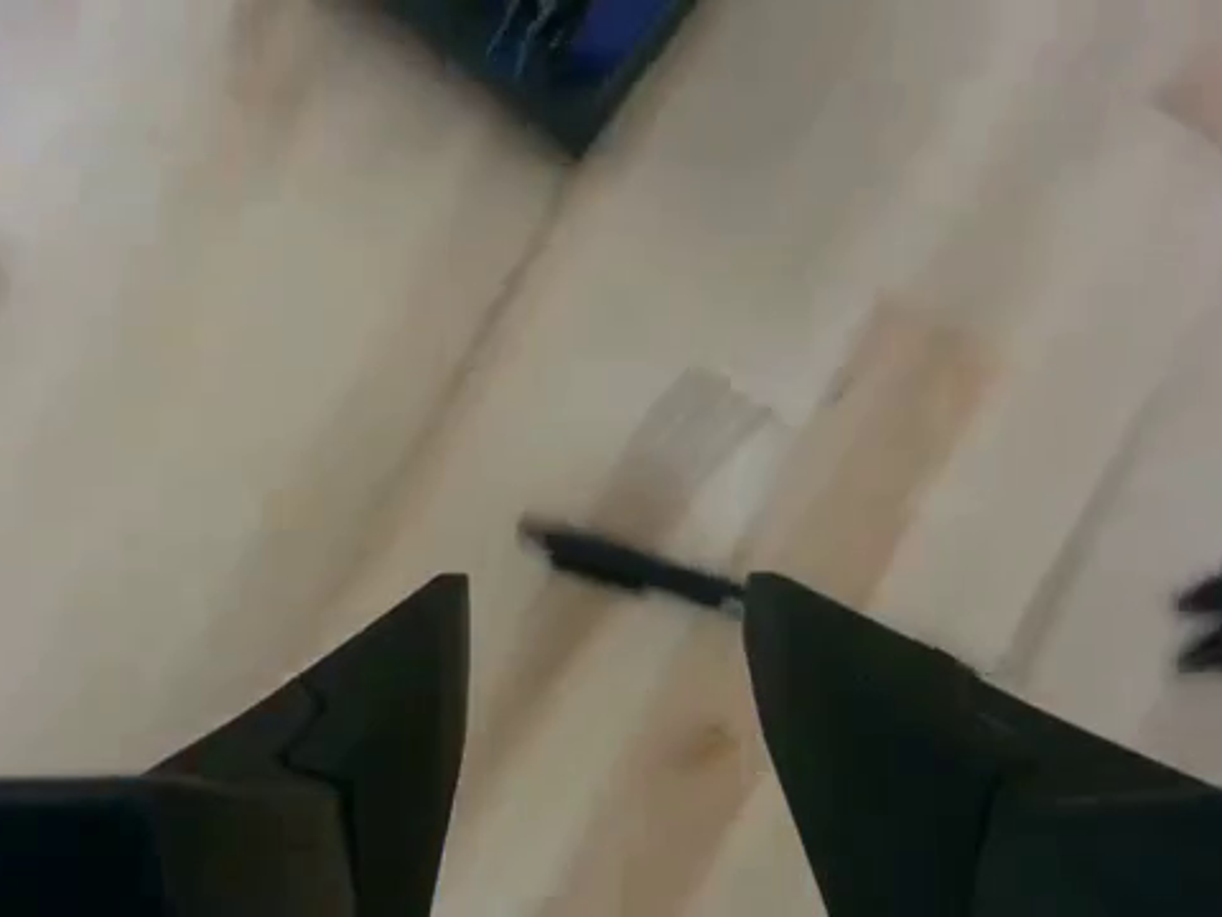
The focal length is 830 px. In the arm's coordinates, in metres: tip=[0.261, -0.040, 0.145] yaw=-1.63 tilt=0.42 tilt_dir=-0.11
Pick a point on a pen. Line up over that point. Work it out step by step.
Pen: at (635, 566)
Where the gripper would land: (558, 560)
Error right in the image: about 0.024 m
Error up in the image: about -0.003 m
Image right, in the arm's axes = (cos(yaw), sin(yaw)) = (cos(-1.63), sin(-1.63)) = (-0.059, -0.998)
Image up, in the arm's axes = (-sin(yaw), cos(yaw)) = (0.998, -0.059)
Move = error right * image right + error up * image up = 0.024 * (-0.059, -0.998) + (-0.003) * (0.998, -0.059) = (-0.004, -0.024) m
Target = tip + move = (0.261, -0.040) + (-0.004, -0.024) = (0.257, -0.064) m
Length of the move = sqrt((-0.004)^2 + (-0.024)^2) = 0.024 m
Lined up before the move (within 0.02 m)? 0.024 >= 0.02, so no
